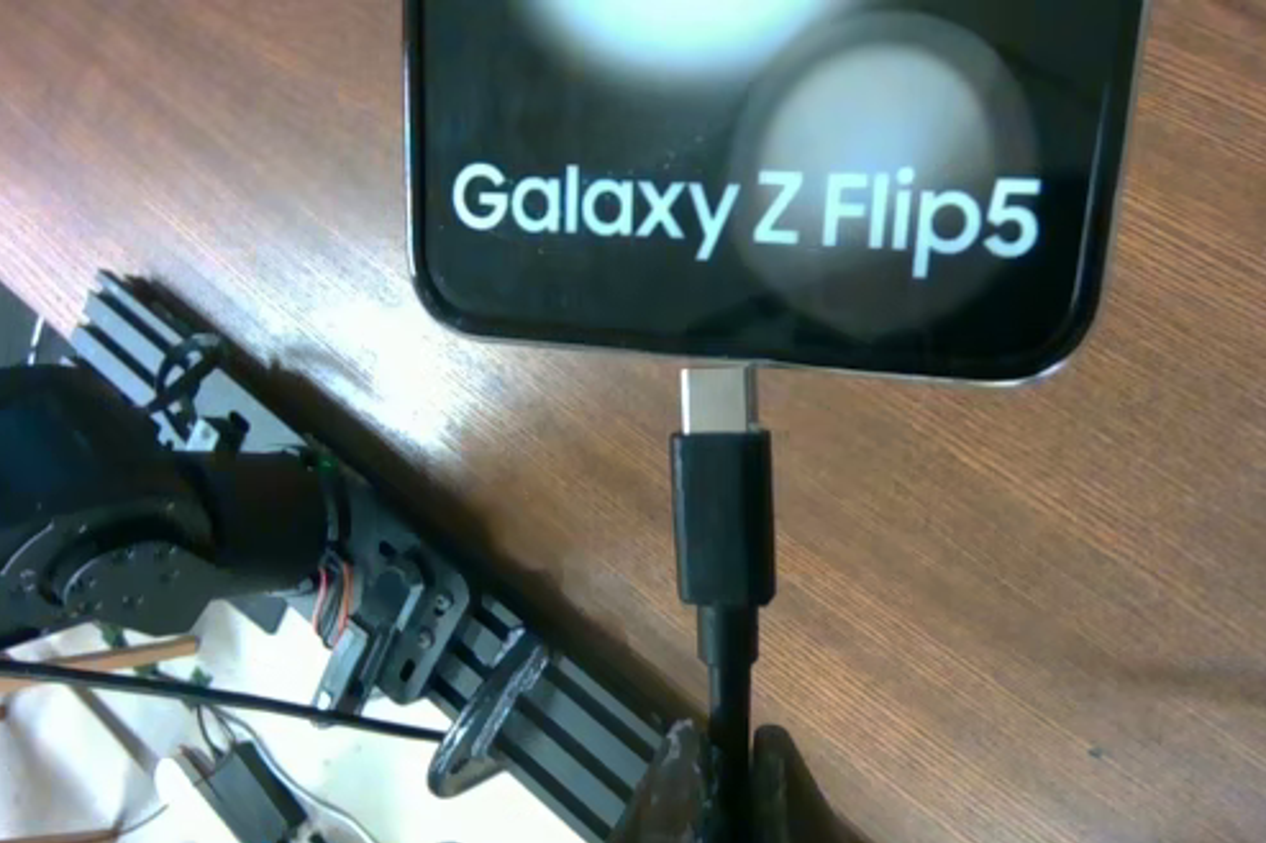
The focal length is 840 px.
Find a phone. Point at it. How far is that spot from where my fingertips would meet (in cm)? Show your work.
Where the fingertips would meet: pixel (739, 764), depth: about 9.5 cm
Phone: pixel (767, 180), depth: about 7.6 cm
Forward = object depth - fingertip depth = 7.6 - 9.5 = -1.9 cm
Right of the fingertips: about 0.3 cm
Down from the fingertips: about -6.0 cm
Distance = sqrt(forward^2 + right^2 + down^2) = sqrt((-1.9)^2 + 0.3^2 + (-6.0)^2) = 6.3 cm
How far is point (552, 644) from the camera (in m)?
0.35
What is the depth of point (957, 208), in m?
0.07
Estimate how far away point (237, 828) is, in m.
1.34
